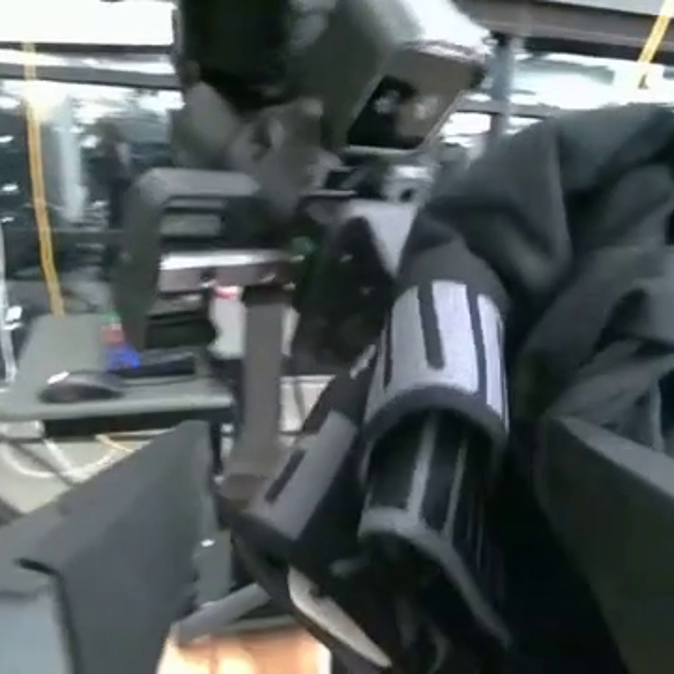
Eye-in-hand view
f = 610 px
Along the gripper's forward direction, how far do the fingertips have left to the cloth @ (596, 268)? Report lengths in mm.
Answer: 28 mm
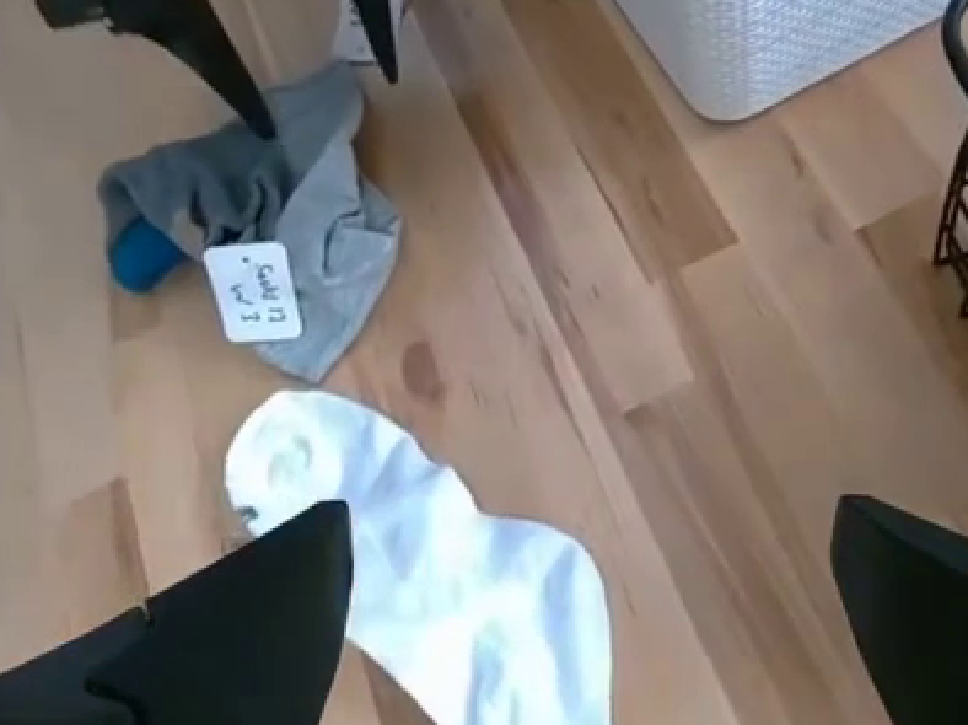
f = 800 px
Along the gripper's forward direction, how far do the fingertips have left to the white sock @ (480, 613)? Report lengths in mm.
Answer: 172 mm
